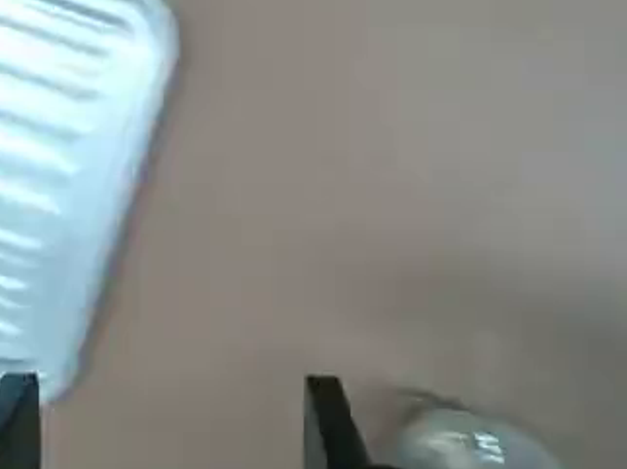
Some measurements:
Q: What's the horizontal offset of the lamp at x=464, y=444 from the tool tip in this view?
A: 11.9 centimetres right
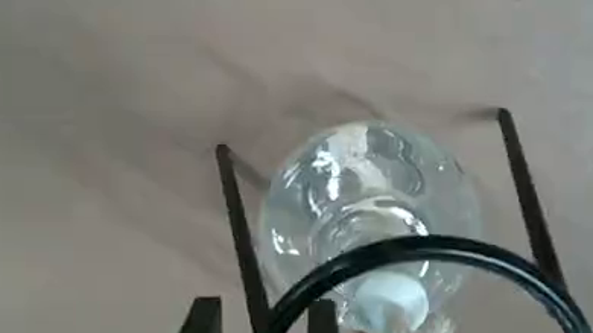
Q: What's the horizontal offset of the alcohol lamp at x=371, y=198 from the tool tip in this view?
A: 3.5 centimetres right
